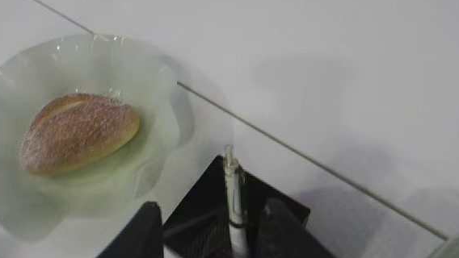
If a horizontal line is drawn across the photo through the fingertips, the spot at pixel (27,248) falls below it.
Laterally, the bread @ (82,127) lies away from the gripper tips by 107 millimeters left.
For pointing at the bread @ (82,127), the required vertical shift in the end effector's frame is down.
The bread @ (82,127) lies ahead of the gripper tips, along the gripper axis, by 224 millimeters.
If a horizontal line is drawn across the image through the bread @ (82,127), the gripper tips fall below it.
